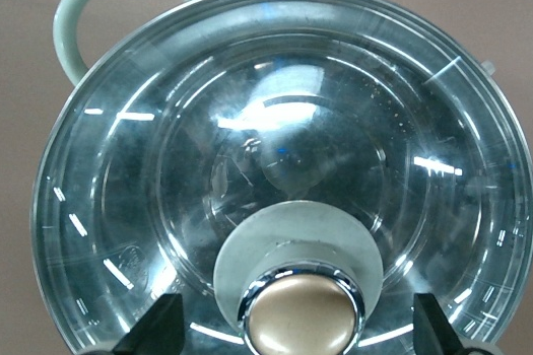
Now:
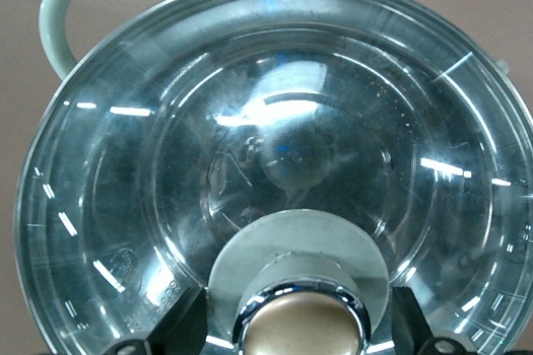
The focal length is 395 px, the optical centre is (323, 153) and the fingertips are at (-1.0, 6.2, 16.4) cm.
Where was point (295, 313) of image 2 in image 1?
[294, 294]
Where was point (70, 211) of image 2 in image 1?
[80, 213]
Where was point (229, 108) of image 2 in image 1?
[232, 107]
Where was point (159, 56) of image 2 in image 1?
[165, 62]
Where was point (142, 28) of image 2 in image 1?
[147, 37]
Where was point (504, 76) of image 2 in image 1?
[488, 77]
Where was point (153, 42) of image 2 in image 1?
[157, 49]
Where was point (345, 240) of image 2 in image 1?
[341, 229]
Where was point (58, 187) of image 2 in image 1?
[69, 190]
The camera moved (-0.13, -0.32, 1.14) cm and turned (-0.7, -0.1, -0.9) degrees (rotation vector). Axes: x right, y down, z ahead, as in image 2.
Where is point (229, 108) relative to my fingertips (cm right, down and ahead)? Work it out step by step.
Match in image 1: (232, 107)
Lens distortion: small
Without the rotation = (232, 107) rotated by (0.7, 0.1, 0.9) degrees = (233, 101)
Disparity in y = 101 - 108 = -7 px, too small to triangulate
Depth ≈ 19.2 cm
Right of the camera = (x - centre x) · depth / focal length = (229 - 323) · 19.2 / 395 = -4.6 cm
Down from the camera = (y - centre y) · depth / focal length = (108 - 153) · 19.2 / 395 = -2.2 cm
Offset = (right, down, depth) - fingertips = (-4.6, -2.2, 19.2) - (-1.0, 6.2, 16.4) = (-3.6, -8.4, 2.8) cm
Between the fingers? no
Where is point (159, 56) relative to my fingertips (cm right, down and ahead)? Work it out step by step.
Match in image 1: (165, 62)
Lens distortion: small
Without the rotation = (165, 62) rotated by (0.7, 0.1, 0.9) degrees = (167, 54)
Disparity in x = 167 - 159 = 8 px, too small to triangulate
Depth ≈ 16.5 cm
Right of the camera = (x - centre x) · depth / focal length = (159 - 323) · 16.5 / 395 = -6.9 cm
Down from the camera = (y - centre y) · depth / focal length = (56 - 153) · 16.5 / 395 = -4.1 cm
Offset = (right, down, depth) - fingertips = (-6.9, -4.1, 16.5) - (-1.0, 6.2, 16.4) = (-5.9, -10.3, 0.1) cm
Between the fingers? no
